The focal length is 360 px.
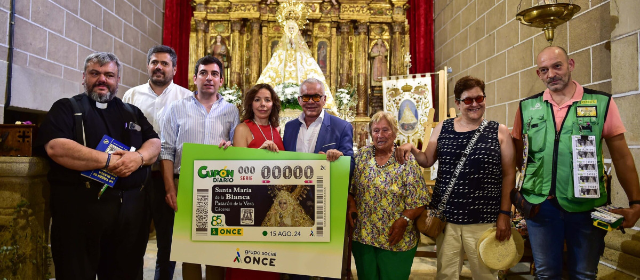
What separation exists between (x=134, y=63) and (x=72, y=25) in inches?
68.7

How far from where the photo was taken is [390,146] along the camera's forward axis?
7.04 ft

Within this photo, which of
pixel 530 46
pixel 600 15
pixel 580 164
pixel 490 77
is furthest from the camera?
pixel 490 77

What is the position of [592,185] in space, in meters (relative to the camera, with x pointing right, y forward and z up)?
(1.43, 1.88, -0.24)

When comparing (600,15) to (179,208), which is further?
(600,15)

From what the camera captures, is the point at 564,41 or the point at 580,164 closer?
the point at 580,164

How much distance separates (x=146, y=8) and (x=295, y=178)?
6.53m

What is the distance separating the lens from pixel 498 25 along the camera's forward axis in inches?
199

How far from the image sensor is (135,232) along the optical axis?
2047 millimetres

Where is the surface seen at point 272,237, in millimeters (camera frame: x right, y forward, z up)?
(-265, 2018, -546)

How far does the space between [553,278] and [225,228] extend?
186 cm

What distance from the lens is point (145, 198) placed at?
2.14 metres

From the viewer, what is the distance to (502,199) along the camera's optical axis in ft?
6.88

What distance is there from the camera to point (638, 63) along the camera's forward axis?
8.20 ft

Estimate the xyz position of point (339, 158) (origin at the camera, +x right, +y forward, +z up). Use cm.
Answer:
(11, 202, -10)

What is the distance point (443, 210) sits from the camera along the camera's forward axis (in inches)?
83.6

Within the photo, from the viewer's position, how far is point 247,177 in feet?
6.68

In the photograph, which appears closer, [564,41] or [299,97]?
[299,97]

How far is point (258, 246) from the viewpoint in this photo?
79.5 inches

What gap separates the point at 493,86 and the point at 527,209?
3688 mm

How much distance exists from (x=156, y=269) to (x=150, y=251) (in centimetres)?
168

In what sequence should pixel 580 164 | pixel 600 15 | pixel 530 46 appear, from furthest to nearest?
pixel 530 46
pixel 600 15
pixel 580 164

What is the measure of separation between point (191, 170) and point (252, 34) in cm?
633
